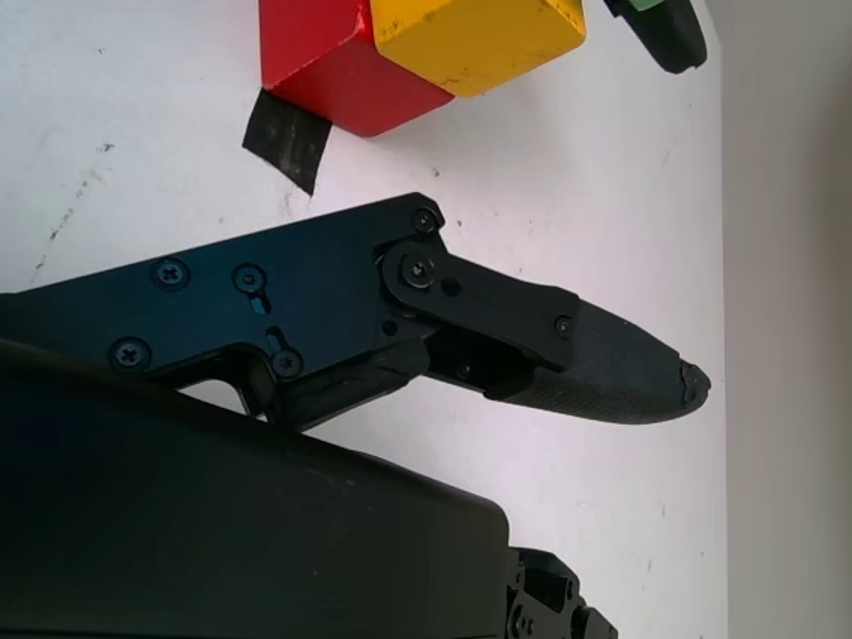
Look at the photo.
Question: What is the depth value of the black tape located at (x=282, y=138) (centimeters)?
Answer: 20.0 centimeters.

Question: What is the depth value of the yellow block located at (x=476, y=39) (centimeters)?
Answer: 17.0 centimeters.

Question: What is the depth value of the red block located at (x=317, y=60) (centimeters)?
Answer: 17.9 centimeters.

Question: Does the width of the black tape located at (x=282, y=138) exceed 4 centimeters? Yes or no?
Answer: No.

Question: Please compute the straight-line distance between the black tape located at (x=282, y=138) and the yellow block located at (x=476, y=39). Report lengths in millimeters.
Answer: 74 millimeters.

